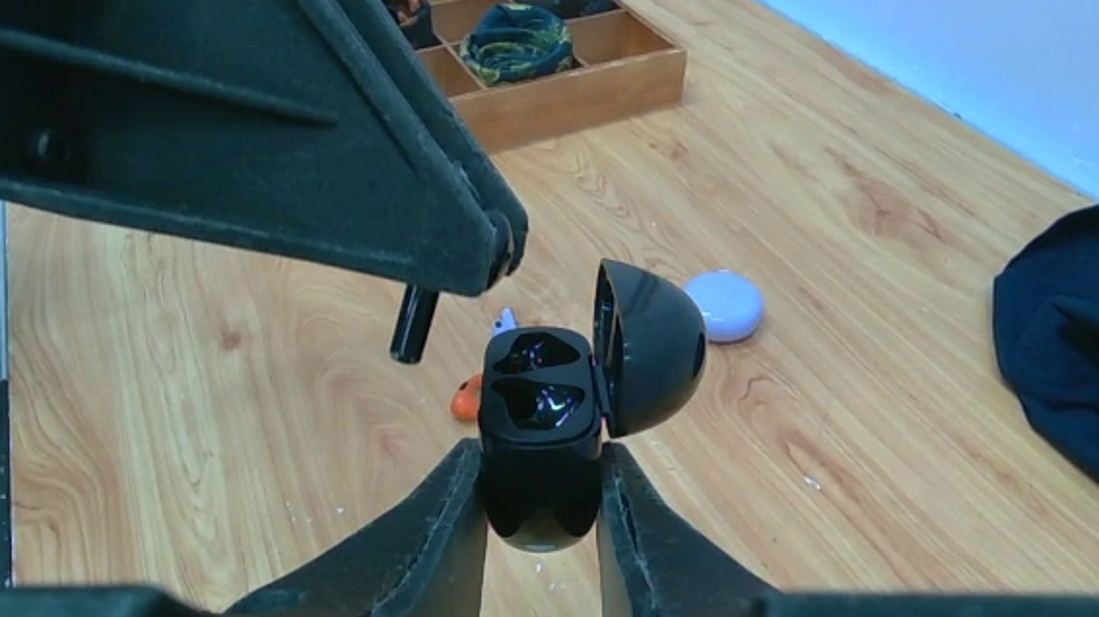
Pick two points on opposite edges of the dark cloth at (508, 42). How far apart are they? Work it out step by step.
True size ≈ 8.6 cm
Endpoints: (460, 49), (570, 34)
Size in the image = √((570 − 460)² + (49 − 34)²) = 111 px
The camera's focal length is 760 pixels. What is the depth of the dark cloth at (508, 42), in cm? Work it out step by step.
Depth = focal length × true size / size in the image = 760 × 8.6 / 111 = 58.9 cm
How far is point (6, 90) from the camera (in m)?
0.112
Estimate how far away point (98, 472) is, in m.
0.371
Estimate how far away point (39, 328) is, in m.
0.440
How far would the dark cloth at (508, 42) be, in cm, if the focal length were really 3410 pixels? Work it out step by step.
Depth = focal length × true size / size in the image = 3410 × 8.6 / 111 = 264.2 cm
